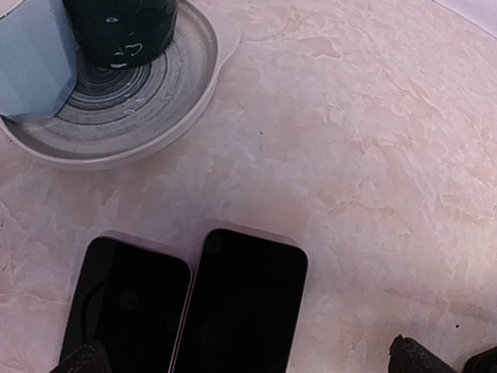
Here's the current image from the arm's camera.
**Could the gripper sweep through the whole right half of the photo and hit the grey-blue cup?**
no

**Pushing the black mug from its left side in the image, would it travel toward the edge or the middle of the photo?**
the middle

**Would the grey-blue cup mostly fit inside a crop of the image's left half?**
yes

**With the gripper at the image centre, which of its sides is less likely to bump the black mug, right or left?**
right

